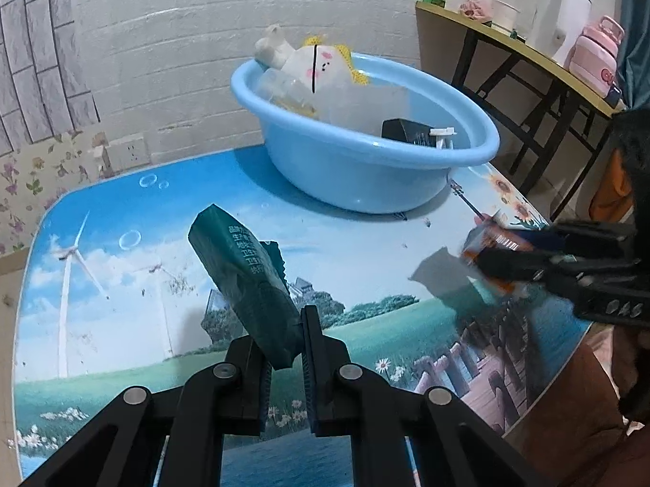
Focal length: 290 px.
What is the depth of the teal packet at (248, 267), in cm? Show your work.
Real size ≈ 5.5 cm
Edge pixels: (208, 207), (303, 349)
Size in the image = sqrt((303 - 208)^2 + (349 - 207)^2) = 171 px
Distance from the camera = focal length * real size / size in the image = 290 * 5.5 / 171 = 9.3 cm
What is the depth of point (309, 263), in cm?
21.9
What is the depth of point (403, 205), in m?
0.23
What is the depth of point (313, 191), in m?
0.24
